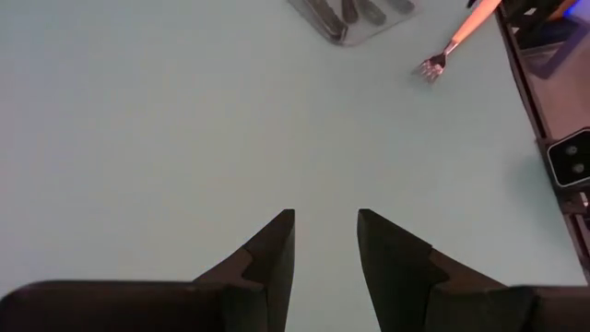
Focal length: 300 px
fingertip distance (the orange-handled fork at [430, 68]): 12 inches.
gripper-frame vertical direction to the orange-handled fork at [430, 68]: Up.
